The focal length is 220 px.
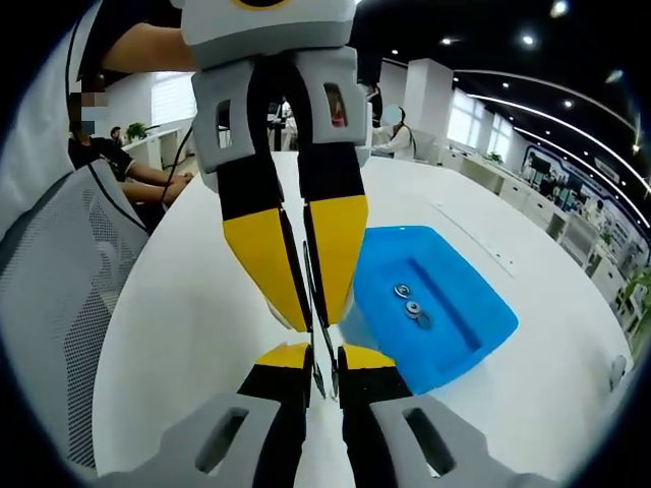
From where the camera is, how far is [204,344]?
0.148 m

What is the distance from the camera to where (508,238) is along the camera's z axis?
389mm

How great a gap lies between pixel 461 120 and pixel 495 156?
1.336m

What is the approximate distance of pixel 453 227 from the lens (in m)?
0.382

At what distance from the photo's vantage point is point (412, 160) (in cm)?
202.6

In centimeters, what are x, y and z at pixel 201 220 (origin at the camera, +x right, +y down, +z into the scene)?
(-20.3, -4.6, 30.2)

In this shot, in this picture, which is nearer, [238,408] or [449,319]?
[238,408]

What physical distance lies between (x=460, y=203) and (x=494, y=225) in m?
0.119

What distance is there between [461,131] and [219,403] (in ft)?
19.410

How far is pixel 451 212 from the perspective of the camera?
1.446 ft

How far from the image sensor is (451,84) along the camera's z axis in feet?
9.324

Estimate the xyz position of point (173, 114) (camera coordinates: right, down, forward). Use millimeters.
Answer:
(-3168, -2763, 2899)

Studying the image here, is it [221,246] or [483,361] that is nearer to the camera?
[483,361]

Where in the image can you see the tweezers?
(327, 342)

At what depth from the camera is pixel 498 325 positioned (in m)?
0.146

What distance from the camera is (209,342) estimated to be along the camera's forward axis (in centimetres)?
15.1

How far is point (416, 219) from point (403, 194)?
0.130m

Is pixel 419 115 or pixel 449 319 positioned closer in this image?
pixel 449 319
